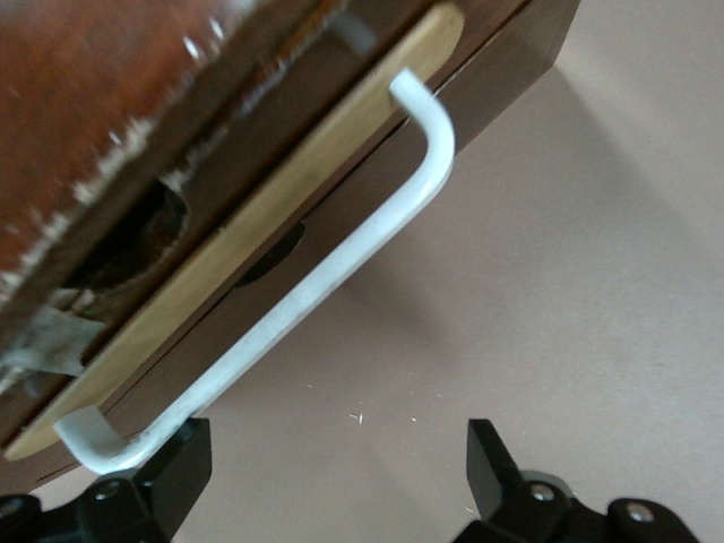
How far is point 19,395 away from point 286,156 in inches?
3.85

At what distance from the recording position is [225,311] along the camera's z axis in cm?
19.0

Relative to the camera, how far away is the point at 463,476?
275 mm

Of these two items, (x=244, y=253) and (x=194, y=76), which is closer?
(x=194, y=76)

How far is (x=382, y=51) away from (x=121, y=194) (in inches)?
2.65

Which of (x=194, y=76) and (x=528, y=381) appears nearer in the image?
(x=194, y=76)

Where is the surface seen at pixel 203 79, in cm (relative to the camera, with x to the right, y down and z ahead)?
(-2.9, -3.5, 7.8)

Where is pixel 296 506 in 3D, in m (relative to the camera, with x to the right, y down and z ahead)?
(-0.047, 0.159, 0.301)

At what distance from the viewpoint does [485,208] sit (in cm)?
26.7

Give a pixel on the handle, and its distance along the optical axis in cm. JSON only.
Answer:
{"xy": [279, 322], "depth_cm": 12.2}

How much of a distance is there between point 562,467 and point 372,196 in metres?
0.201

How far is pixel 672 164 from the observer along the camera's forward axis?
243 mm

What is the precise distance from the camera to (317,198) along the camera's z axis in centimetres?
15.4

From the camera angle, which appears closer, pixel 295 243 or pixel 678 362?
pixel 295 243

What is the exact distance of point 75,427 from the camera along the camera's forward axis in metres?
0.140

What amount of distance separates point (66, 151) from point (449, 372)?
237 millimetres

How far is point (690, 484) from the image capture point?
0.805 ft

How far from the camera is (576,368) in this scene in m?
0.257
